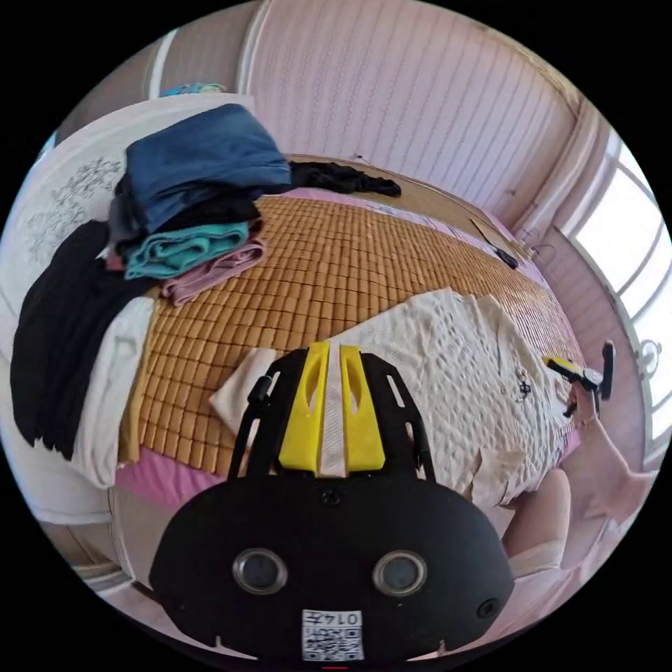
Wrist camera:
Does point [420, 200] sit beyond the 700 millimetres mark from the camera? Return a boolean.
true

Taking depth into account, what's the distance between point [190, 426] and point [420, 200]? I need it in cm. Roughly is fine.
141

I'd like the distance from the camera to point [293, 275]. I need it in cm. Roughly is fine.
43

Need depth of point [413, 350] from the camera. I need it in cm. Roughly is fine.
38

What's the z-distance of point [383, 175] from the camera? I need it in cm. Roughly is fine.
112

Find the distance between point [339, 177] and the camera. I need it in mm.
769

